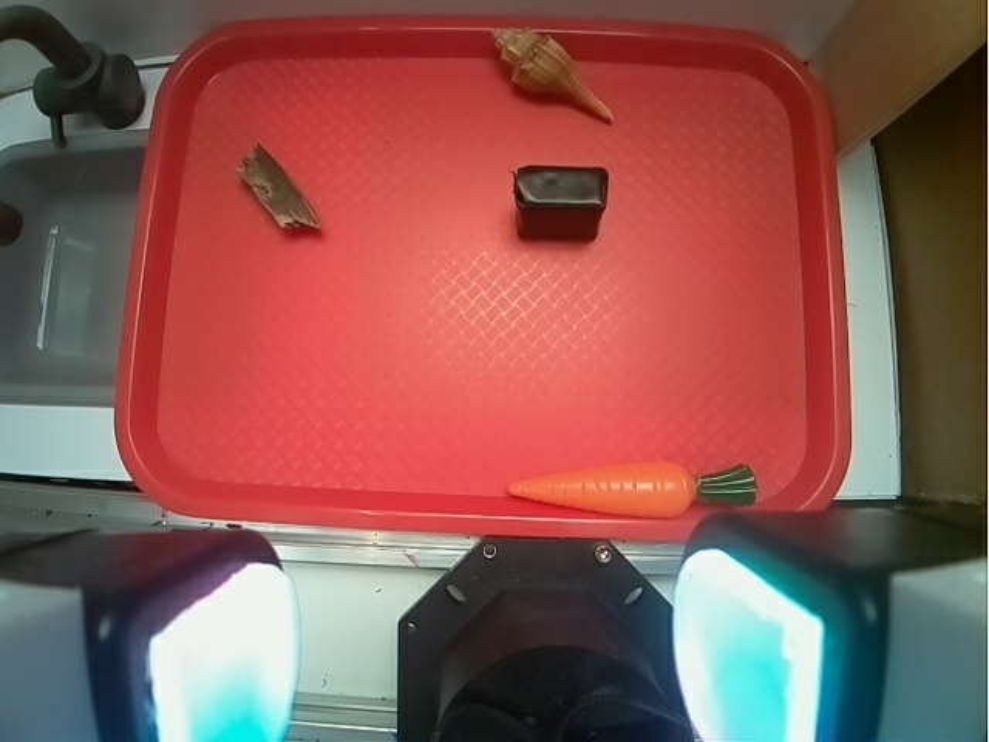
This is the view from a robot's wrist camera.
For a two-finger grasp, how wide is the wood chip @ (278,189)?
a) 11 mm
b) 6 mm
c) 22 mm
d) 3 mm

c) 22 mm

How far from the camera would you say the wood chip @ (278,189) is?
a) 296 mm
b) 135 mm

a) 296 mm

